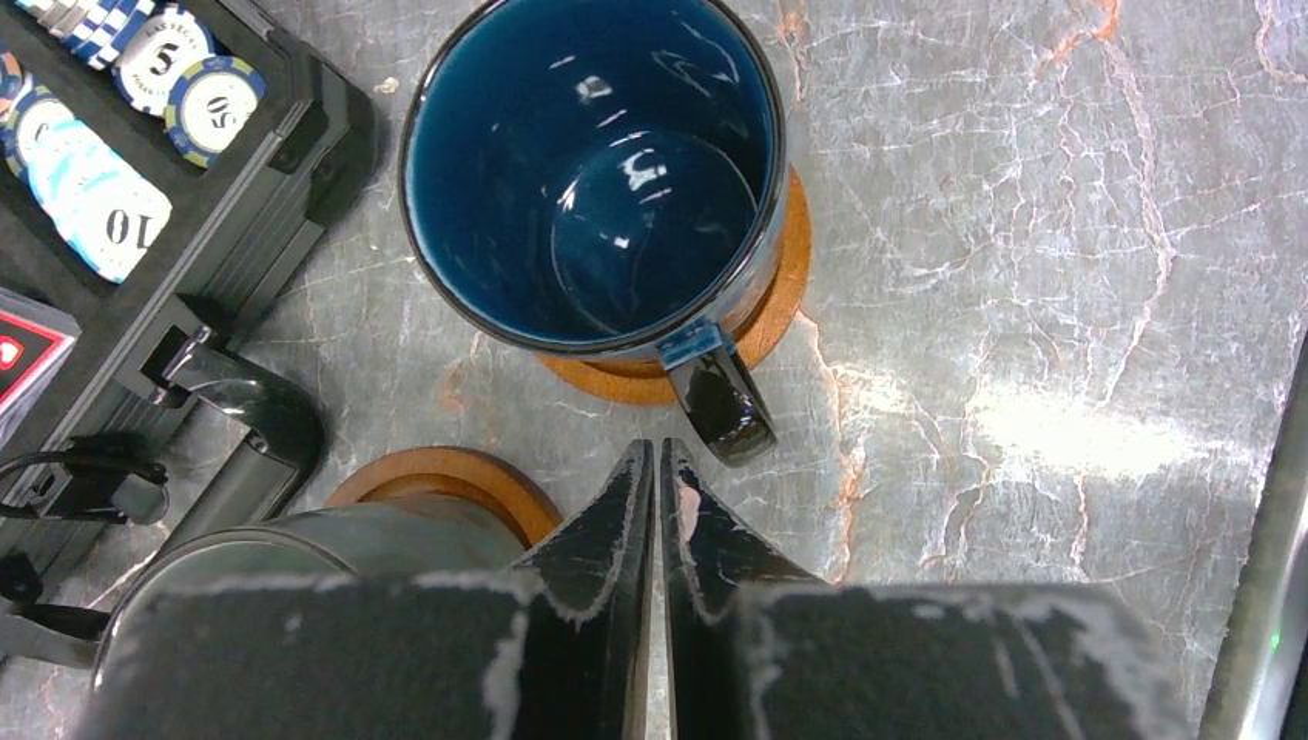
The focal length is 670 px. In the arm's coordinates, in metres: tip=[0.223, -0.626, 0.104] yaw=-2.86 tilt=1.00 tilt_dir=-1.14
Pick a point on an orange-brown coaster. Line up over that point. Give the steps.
Orange-brown coaster: at (451, 470)
Spot straight below the gripper: (710, 449)
Gap right in the picture ≈ -0.092 m
Gap up in the picture ≈ -0.008 m
Picture right, in the arm's axes = (cos(yaw), sin(yaw)) = (cos(-2.86), sin(-2.86)) = (-0.961, -0.278)
Picture up, in the arm's axes = (-sin(yaw), cos(yaw)) = (0.278, -0.961)
Move = gap right * picture right + gap up * picture up = -0.092 * (-0.961, -0.278) + (-0.008) * (0.278, -0.961) = (0.086, 0.033) m
New position = tip + move = (0.223, -0.626) + (0.086, 0.033) = (0.309, -0.593) m
Length of the move = sqrt(0.086^2 + 0.033^2) = 0.092 m
Lined up to begin with (within 0.02 m)? 0.092 >= 0.02, so no
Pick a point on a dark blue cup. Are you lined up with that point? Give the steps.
Dark blue cup: at (593, 176)
Spot straight below the gripper: (710, 449)
Gap right in the picture ≈ -0.030 m
Gap up in the picture ≈ 0.086 m
Picture right, in the arm's axes = (cos(yaw), sin(yaw)) = (cos(-2.86), sin(-2.86)) = (-0.961, -0.278)
Picture up, in the arm's axes = (-sin(yaw), cos(yaw)) = (0.278, -0.961)
Move = gap right * picture right + gap up * picture up = -0.030 * (-0.961, -0.278) + 0.086 * (0.278, -0.961) = (0.053, -0.074) m
New position = tip + move = (0.223, -0.626) + (0.053, -0.074) = (0.276, -0.700) m
Length of the move = sqrt(0.053^2 + (-0.074)^2) = 0.091 m
Lined up (within 0.02 m)? 0.091 >= 0.02, so no
